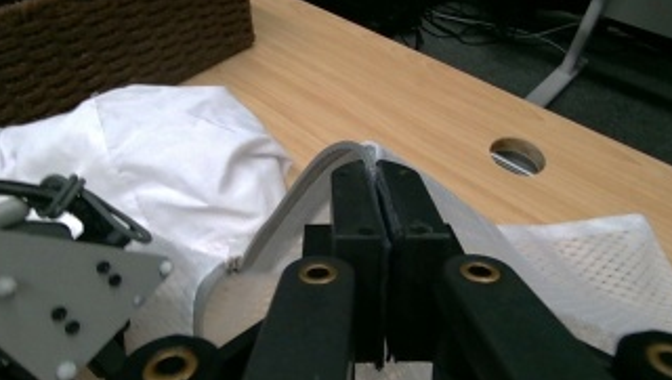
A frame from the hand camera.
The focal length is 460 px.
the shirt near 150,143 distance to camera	30.8 centimetres.
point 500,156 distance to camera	43.1 centimetres.
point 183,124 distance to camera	32.2 centimetres.
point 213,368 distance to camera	5.6 centimetres.
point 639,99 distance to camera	152.2 centimetres.
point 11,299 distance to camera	13.9 centimetres.
